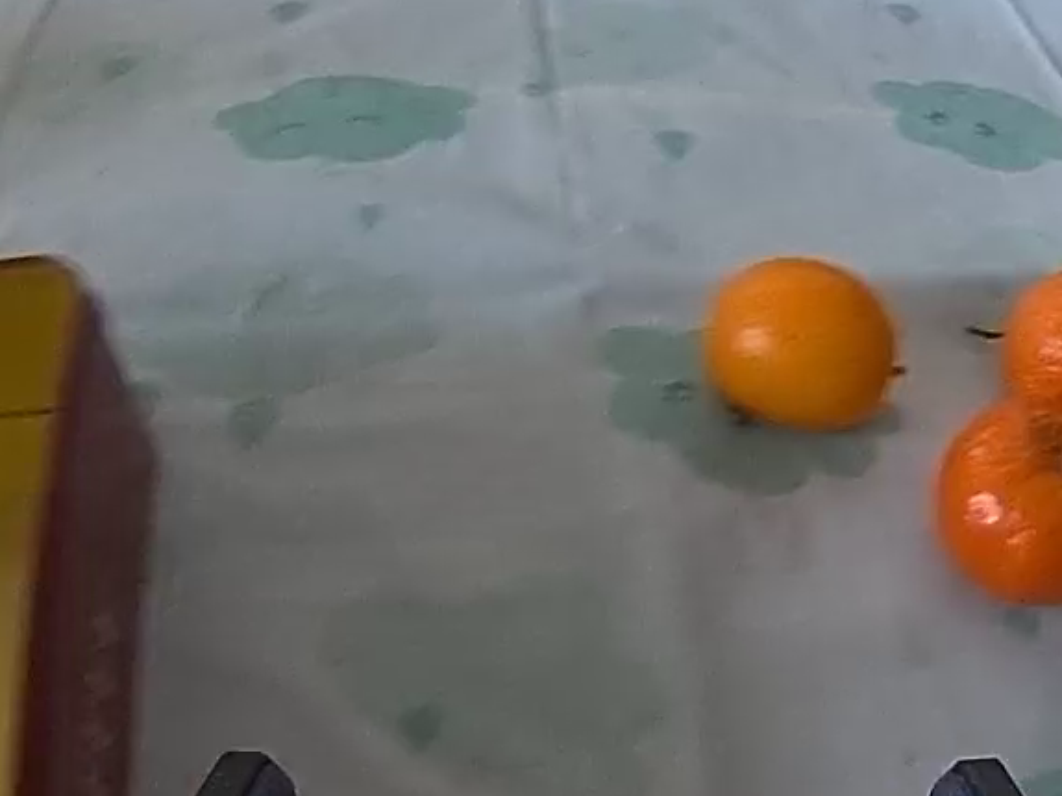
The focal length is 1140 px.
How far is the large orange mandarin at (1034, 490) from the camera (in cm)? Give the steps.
Physical size ≈ 3.8 cm
Edges: (1034, 404), (1034, 602)
Size in the image = 602 - 404 = 198 px
Depth = focal length × physical size / size in the image = 1140 × 3.8 / 198 = 21.9 cm
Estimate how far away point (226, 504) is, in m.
0.225
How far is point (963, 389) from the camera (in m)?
0.256
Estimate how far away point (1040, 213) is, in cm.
29.7
